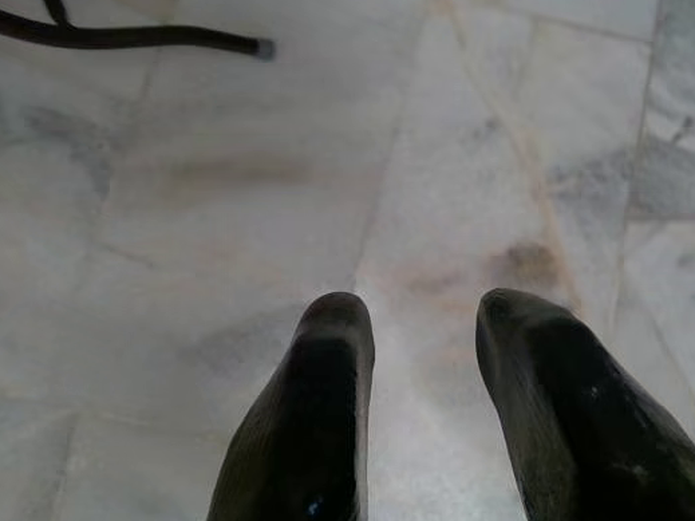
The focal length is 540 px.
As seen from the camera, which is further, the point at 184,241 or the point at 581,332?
the point at 184,241

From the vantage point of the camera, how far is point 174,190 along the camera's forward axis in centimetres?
69.7

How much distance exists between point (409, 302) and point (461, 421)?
15.6 cm

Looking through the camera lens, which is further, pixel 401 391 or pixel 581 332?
pixel 401 391

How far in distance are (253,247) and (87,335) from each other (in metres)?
0.22

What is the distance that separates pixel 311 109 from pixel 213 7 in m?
0.23

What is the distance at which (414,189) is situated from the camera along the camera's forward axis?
2.298 feet

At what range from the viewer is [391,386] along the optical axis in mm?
645

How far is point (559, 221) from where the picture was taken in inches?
27.30

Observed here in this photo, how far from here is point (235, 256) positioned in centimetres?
67.7

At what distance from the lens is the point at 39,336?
0.65 meters

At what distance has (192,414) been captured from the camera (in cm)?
63.1

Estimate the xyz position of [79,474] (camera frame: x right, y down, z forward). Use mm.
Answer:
(-303, 243, 615)

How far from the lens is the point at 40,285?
0.67 metres

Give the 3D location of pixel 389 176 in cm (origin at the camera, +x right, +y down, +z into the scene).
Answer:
(5.6, -11.1, 70.6)

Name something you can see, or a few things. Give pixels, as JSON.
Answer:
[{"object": "marble floor", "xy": [205, 198]}]

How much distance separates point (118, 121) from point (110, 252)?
17.9cm
